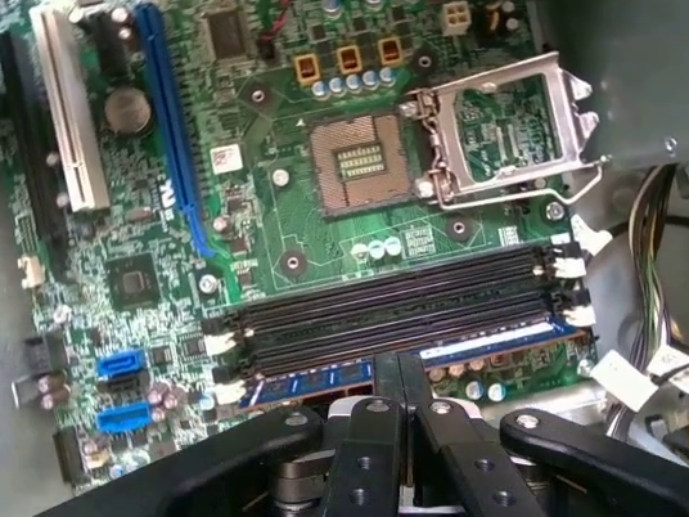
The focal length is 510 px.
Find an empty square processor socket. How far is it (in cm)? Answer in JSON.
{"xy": [361, 163], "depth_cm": 22.6}
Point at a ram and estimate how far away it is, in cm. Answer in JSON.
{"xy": [483, 346], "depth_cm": 19.8}
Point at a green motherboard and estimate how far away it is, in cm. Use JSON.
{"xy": [273, 67], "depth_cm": 22.5}
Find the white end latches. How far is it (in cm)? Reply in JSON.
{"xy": [575, 314], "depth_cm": 21.0}
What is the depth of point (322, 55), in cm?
22.5
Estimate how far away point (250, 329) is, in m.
0.22
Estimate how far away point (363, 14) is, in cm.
22.5
